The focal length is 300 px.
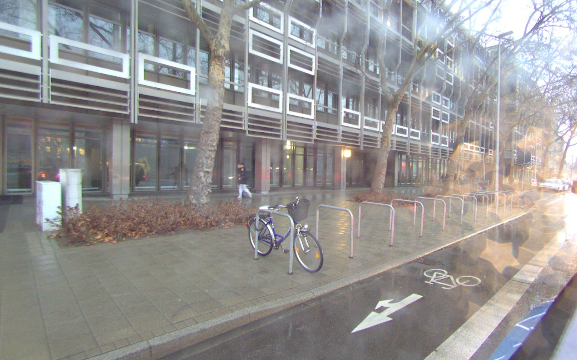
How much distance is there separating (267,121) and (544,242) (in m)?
12.7

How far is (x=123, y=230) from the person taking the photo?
6004mm

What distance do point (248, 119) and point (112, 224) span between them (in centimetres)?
1069

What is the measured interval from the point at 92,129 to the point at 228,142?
7.36 metres

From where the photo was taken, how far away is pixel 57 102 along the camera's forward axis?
9225 mm

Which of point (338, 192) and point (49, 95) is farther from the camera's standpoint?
point (338, 192)

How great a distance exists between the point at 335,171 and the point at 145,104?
14.1 m

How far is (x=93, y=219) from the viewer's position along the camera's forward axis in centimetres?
675

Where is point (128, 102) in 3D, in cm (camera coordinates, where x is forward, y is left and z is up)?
(1148, 620, 288)

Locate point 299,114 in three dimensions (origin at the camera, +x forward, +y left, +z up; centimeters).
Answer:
(1677, -64, 355)

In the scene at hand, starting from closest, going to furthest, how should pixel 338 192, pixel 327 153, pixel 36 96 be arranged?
1. pixel 36 96
2. pixel 338 192
3. pixel 327 153

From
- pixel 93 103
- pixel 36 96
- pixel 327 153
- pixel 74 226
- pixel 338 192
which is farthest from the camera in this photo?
pixel 327 153

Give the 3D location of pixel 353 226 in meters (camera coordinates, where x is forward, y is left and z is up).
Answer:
(8.32, -1.79, -1.23)

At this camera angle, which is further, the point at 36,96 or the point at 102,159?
the point at 102,159

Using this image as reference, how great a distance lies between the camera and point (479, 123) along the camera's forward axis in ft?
138

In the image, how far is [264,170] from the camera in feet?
55.8

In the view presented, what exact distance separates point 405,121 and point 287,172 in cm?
1416

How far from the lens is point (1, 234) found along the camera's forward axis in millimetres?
5784

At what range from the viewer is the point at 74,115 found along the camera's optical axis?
42.6ft

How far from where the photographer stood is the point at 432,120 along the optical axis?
29.7 metres

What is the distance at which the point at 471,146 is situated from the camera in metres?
38.2

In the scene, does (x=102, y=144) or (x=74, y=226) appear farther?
(x=102, y=144)

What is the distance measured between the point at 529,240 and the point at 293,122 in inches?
502
